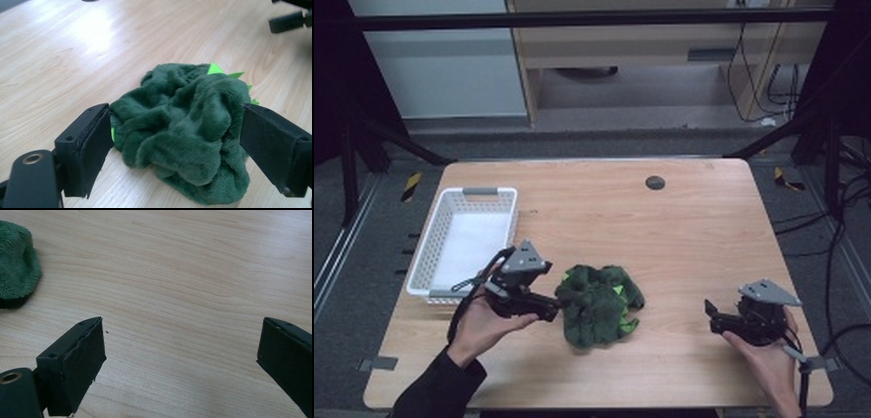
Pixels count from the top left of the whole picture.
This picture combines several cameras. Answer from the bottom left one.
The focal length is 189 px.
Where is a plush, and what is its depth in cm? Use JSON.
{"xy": [7, 262], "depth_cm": 16.0}
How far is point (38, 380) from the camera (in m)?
0.062
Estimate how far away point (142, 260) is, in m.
0.212
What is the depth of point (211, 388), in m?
0.131
